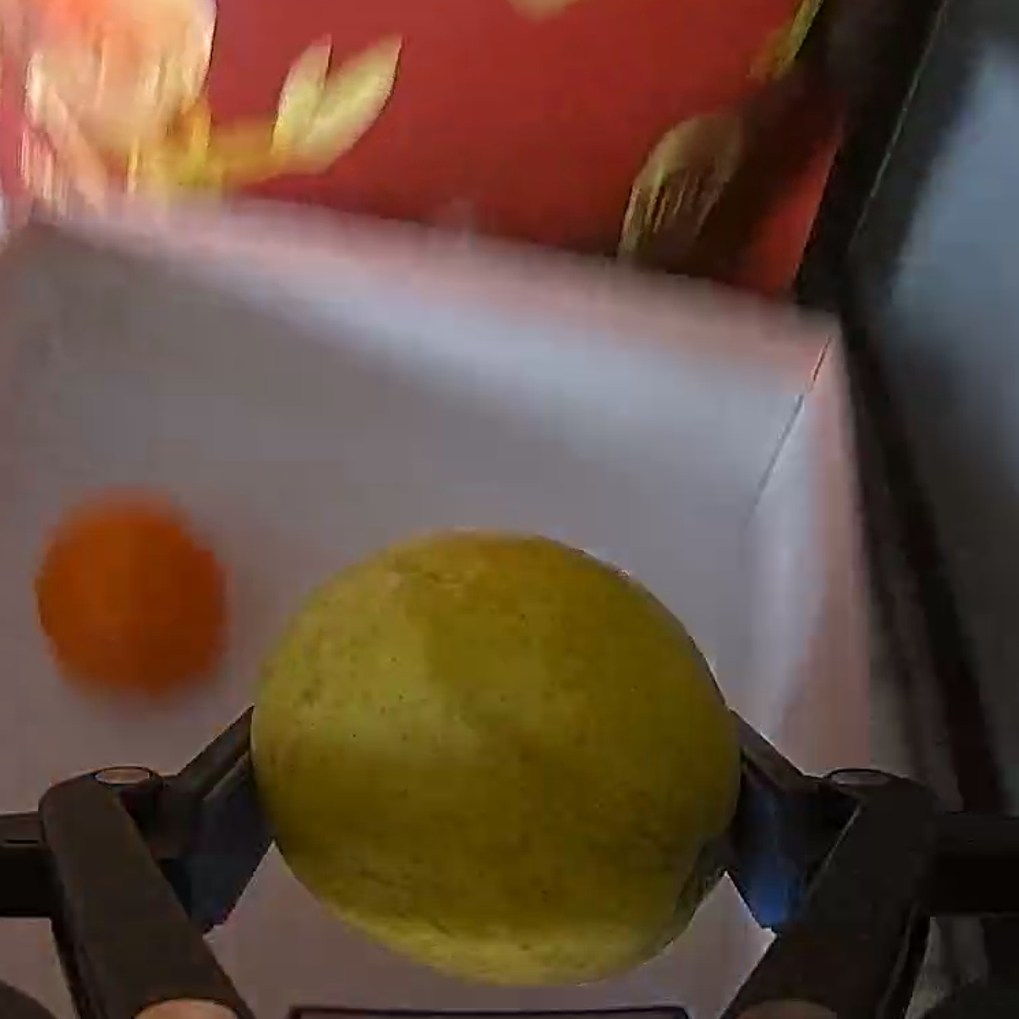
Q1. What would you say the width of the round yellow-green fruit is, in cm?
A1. 5.4 cm.

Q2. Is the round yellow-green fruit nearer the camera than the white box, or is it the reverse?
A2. The round yellow-green fruit.

